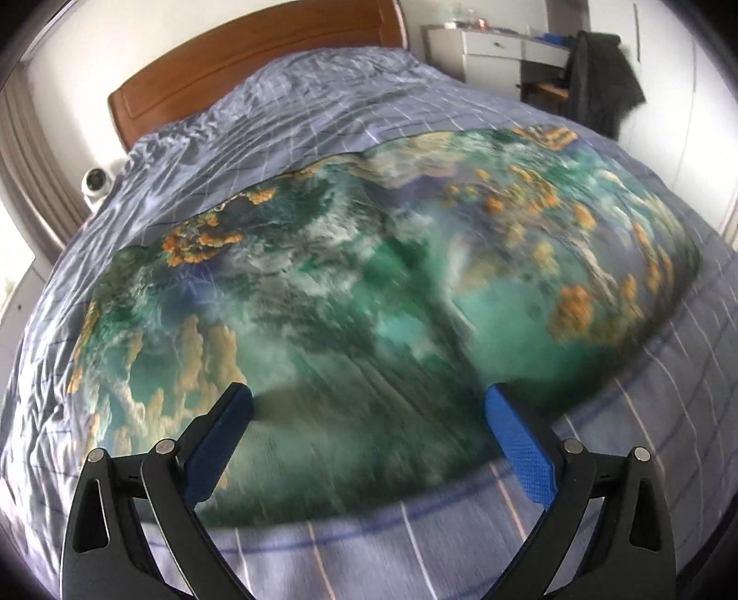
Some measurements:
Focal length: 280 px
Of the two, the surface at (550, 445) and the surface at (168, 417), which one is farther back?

the surface at (168, 417)

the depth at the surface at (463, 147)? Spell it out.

twenty-four centimetres

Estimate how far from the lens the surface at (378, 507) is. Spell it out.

eight centimetres

